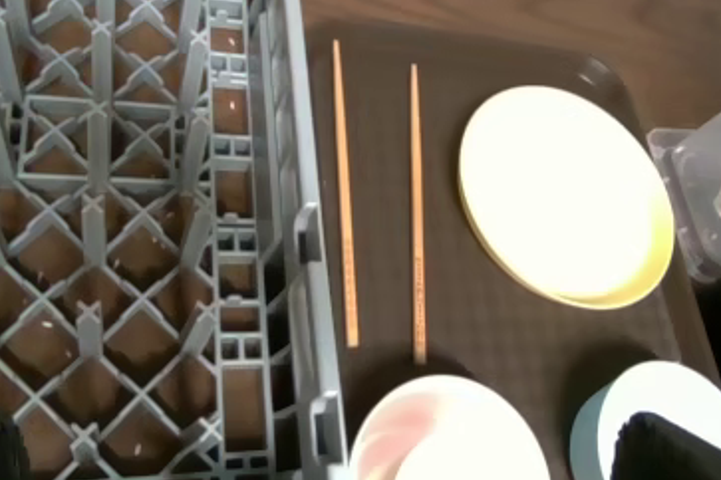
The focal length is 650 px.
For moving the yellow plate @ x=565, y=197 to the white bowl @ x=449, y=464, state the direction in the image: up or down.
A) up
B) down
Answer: B
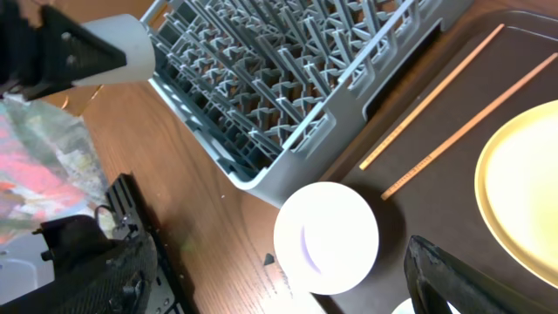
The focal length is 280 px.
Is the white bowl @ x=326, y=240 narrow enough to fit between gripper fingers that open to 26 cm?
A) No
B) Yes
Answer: B
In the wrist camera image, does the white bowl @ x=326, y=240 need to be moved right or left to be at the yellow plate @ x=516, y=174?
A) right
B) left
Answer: A
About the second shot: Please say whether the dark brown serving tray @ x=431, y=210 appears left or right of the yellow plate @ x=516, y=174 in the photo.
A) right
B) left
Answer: B
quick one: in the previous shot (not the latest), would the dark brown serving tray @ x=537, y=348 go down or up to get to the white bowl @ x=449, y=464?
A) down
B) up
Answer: A
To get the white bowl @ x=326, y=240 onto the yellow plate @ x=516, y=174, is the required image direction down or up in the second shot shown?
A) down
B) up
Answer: B
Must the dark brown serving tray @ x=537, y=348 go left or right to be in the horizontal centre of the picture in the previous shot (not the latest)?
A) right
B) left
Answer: B
